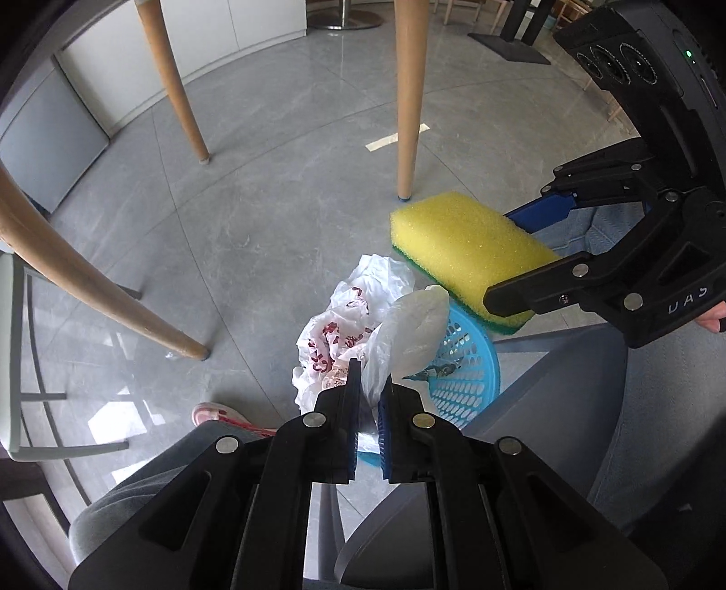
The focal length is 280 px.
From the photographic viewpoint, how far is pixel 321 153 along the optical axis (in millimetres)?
757

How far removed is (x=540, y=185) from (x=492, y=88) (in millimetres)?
627

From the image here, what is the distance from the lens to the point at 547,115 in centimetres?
95.1

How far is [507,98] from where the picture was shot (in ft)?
3.076

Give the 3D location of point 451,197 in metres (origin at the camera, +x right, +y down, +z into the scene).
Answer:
(0.051, -0.062, 0.153)

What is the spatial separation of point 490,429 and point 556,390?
0.231ft

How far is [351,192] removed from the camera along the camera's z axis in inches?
28.63

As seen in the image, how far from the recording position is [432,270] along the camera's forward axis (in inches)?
5.58

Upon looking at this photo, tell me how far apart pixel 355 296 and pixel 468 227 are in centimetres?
7.8

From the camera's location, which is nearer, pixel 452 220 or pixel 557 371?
pixel 452 220

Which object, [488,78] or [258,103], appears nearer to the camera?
[258,103]

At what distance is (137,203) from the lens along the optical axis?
688mm

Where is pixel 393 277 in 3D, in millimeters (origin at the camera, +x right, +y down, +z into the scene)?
(16, -13, 161)

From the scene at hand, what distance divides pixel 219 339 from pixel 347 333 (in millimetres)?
576

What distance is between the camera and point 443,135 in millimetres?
814

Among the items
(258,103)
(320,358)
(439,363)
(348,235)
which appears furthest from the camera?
(258,103)

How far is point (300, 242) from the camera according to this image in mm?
683

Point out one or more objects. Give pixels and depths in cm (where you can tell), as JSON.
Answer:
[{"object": "sponge", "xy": [463, 250], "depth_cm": 12.4}, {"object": "blue mesh trash basket", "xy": [468, 377]}]
